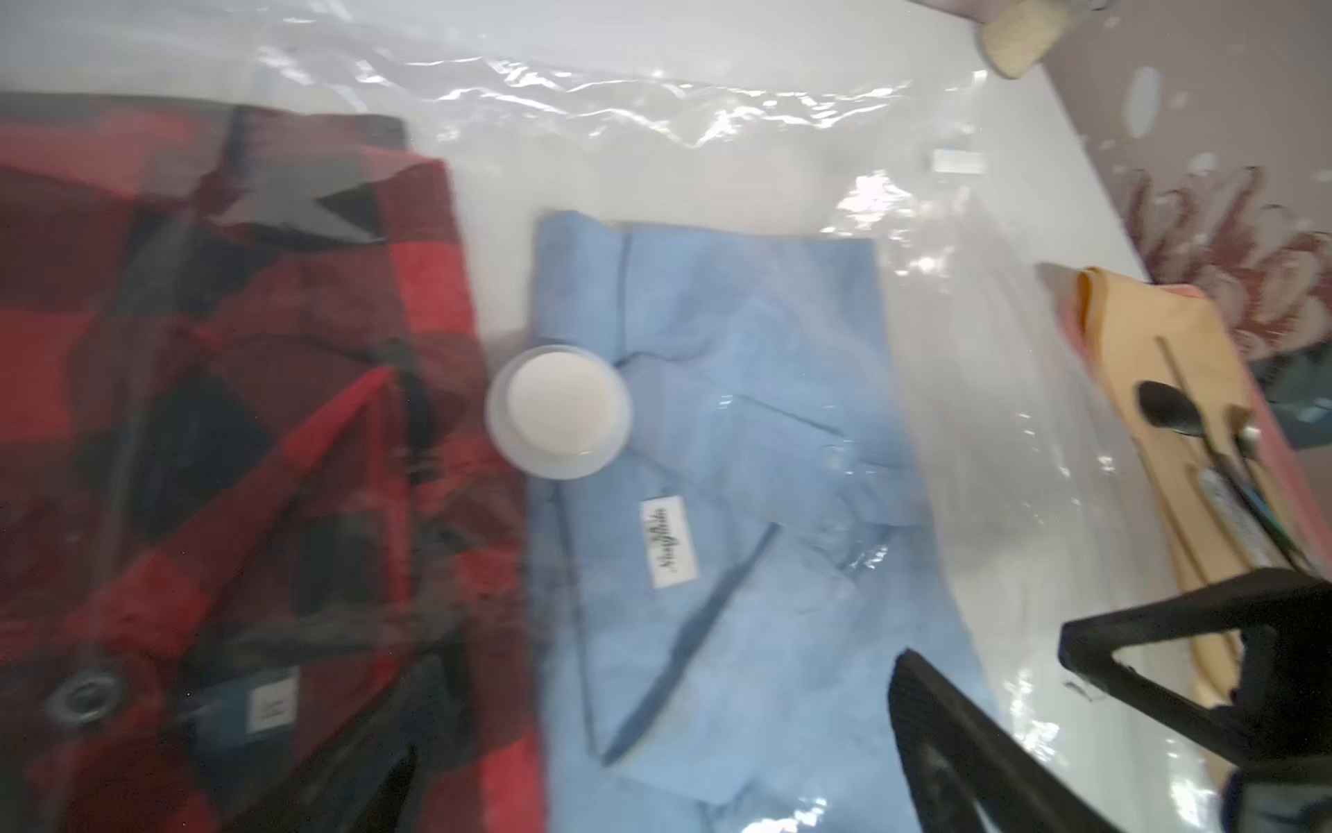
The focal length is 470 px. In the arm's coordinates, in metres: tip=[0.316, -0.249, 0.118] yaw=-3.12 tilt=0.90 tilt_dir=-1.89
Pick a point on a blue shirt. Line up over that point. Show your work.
Blue shirt: at (757, 403)
Where the gripper would land: (569, 638)
Gap right in the picture ≈ 0.087 m
Gap up in the picture ≈ 0.097 m
Picture right, in the arm's axes = (cos(yaw), sin(yaw)) = (cos(-3.12), sin(-3.12)) = (-1.000, -0.022)
Picture up, in the arm's axes = (-sin(yaw), cos(yaw)) = (0.022, -1.000)
Move = gap right × picture right + gap up × picture up = 0.087 × (-1.000, -0.022) + 0.097 × (0.022, -1.000) = (-0.085, -0.099) m
Goal = tip + move = (0.316, -0.249) + (-0.085, -0.099) = (0.231, -0.348) m
Length of the move = √((-0.085)² + (-0.099)²) = 0.130 m
Lined up before the move (within 0.02 m)? 0.130 ≥ 0.02, so no
